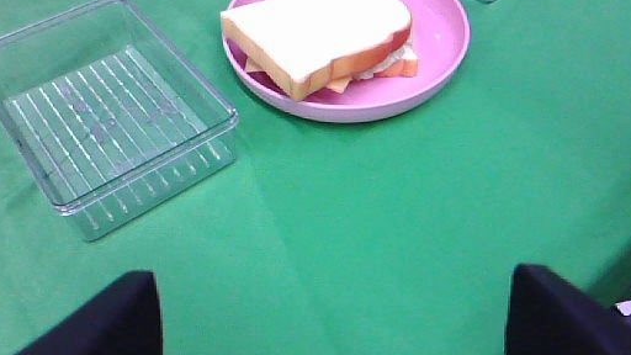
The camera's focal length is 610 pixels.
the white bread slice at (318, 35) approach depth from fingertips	38.6 cm.
